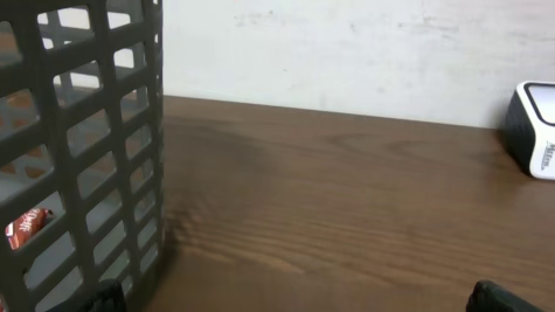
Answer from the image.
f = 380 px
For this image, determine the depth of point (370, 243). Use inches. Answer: 13.5 inches.
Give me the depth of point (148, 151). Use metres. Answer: 0.229 metres.
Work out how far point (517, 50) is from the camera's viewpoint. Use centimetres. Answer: 50.0 centimetres.
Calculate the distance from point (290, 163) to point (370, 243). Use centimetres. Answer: 15.8 centimetres.
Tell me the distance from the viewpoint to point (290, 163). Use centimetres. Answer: 46.6 centimetres.
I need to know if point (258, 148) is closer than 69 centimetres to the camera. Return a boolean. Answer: True
